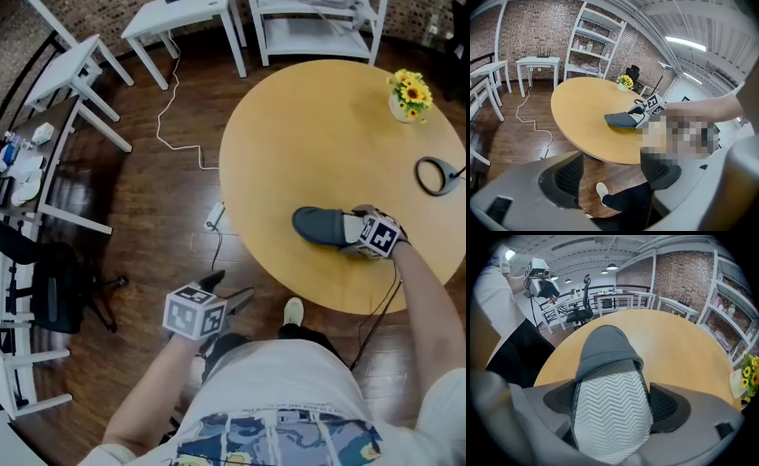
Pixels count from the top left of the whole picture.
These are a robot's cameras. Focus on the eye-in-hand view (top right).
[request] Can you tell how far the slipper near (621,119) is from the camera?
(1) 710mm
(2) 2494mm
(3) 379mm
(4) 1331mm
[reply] 3
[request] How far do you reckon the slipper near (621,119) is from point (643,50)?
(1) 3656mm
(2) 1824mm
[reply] 1
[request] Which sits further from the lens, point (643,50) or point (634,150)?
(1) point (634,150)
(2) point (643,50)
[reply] 2
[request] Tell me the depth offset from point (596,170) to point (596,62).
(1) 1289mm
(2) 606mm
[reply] 1
